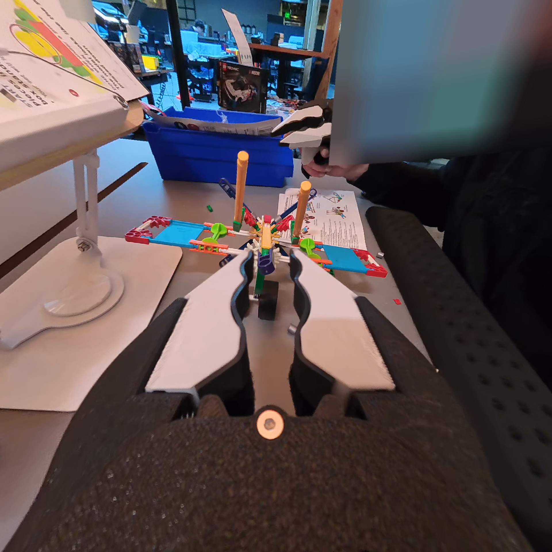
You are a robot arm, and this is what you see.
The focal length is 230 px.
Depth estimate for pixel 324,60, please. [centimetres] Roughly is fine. 231 cm
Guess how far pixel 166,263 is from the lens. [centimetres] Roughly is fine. 31 cm
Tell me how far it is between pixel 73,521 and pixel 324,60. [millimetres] 3199 mm
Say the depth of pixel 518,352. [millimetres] 245 mm
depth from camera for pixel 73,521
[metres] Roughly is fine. 0.04 m
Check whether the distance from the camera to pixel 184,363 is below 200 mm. Yes
